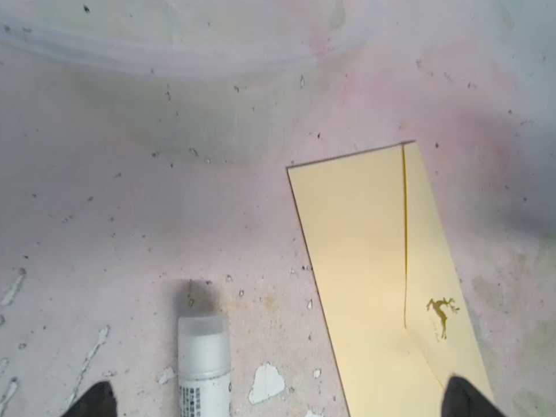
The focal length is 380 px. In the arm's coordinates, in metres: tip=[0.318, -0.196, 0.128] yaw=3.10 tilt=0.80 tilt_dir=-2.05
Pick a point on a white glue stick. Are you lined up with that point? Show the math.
White glue stick: at (201, 331)
Going straight down, the gripper lands at: (186, 337)
Gap right in the picture ≈ 0.006 m
Gap up in the picture ≈ 0.002 m
Picture right, in the arm's axes = (cos(yaw), sin(yaw)) = (cos(3.10), sin(3.10)) = (-0.999, 0.042)
Picture up, in the arm's axes = (-sin(yaw), cos(yaw)) = (-0.042, -0.999)
Move = gap right × picture right + gap up × picture up = 0.006 × (-0.999, 0.042) + 0.002 × (-0.042, -0.999) = (-0.006, -0.002) m
New position = tip + move = (0.318, -0.196) + (-0.006, -0.002) = (0.312, -0.198) m
Length of the move = √((-0.006)² + (-0.002)²) = 0.006 m
Lined up (within 0.02 m)? 0.006 < 0.02, so yes
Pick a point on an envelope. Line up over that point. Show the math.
Envelope: at (403, 340)
Going straight down, the gripper lands at: (186, 337)
Gap right in the picture ≈ 0.143 m
Gap up in the picture ≈ -0.012 m
Picture right, in the arm's axes = (cos(yaw), sin(yaw)) = (cos(3.10), sin(3.10)) = (-0.999, 0.042)
Picture up, in the arm's axes = (-sin(yaw), cos(yaw)) = (-0.042, -0.999)
Move = gap right × picture right + gap up × picture up = 0.143 × (-0.999, 0.042) + (-0.012) × (-0.042, -0.999) = (-0.142, 0.018) m
New position = tip + move = (0.318, -0.196) + (-0.142, 0.018) = (0.176, -0.178) m
Length of the move = √((-0.142)² + 0.018²) = 0.143 m
Lined up before the move (within 0.02 m)? 0.143 ≥ 0.02, so no
